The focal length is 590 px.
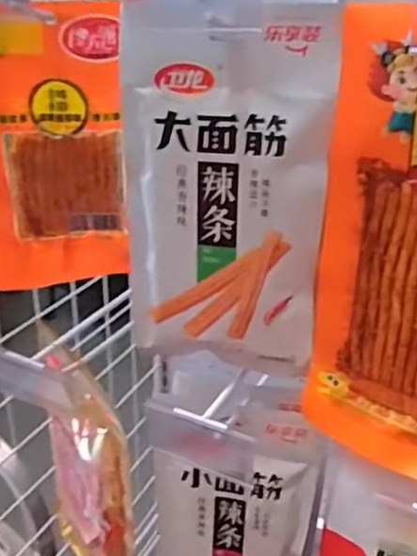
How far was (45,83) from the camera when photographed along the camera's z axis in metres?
0.41

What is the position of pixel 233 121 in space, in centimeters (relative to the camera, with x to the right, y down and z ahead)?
(1.5, -9.1, 34.1)

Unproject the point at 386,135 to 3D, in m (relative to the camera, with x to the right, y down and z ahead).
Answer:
(0.097, -0.077, 0.319)

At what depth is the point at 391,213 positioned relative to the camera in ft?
1.09

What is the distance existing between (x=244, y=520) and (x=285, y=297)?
0.669ft

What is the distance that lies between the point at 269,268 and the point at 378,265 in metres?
0.07

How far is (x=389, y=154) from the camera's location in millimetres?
322

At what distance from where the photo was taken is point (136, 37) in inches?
13.17

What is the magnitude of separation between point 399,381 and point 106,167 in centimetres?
24.8

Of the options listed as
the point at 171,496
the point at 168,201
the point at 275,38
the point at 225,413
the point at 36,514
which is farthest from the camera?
the point at 36,514

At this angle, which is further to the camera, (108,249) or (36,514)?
(36,514)

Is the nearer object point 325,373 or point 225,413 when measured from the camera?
point 325,373

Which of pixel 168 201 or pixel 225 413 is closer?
pixel 168 201

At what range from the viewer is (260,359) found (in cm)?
41.8

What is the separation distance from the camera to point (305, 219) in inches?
14.24

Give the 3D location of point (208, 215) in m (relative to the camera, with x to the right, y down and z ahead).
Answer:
(0.000, -0.039, 0.365)

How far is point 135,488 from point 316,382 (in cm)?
18.7

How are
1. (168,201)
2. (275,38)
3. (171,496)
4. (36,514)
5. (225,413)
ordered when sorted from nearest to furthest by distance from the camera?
1. (275,38)
2. (168,201)
3. (225,413)
4. (171,496)
5. (36,514)

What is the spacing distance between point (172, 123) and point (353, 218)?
122 millimetres

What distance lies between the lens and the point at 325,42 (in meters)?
0.32

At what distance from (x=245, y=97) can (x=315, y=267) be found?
11.5 centimetres

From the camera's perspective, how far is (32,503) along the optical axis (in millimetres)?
791

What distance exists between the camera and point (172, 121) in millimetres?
351
